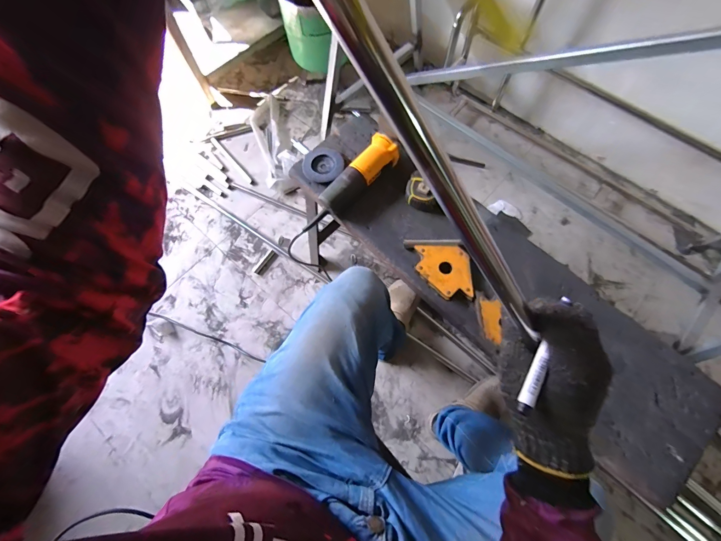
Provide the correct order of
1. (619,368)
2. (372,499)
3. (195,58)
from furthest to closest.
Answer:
(195,58), (619,368), (372,499)

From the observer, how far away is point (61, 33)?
0.474 ft

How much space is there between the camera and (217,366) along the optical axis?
981 mm

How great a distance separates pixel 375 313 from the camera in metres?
0.541

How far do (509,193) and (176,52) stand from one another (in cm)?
122.7

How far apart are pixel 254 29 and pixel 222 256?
90.7 cm

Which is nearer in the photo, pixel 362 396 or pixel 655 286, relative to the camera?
pixel 362 396

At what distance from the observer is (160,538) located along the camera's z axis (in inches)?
8.22

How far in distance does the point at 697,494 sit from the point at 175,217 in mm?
1746

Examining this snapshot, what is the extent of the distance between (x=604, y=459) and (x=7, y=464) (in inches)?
29.34

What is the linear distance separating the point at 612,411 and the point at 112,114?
2.565 feet

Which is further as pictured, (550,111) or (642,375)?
(550,111)

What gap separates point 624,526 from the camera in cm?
83.1

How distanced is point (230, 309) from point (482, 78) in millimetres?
1212

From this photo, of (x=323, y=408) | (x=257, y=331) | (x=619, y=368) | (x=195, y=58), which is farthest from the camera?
(x=195, y=58)

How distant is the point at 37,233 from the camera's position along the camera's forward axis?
18.5 centimetres

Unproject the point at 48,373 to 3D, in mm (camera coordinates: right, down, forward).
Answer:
(-174, 58, 180)

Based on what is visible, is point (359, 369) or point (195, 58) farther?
point (195, 58)

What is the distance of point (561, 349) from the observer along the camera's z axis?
0.261m

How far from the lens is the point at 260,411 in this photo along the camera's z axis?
0.452 m

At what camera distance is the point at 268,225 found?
1154 millimetres

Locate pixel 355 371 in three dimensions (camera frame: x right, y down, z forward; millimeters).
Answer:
(-8, 152, 488)

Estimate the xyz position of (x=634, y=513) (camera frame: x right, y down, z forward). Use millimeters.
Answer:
(705, 624, 832)
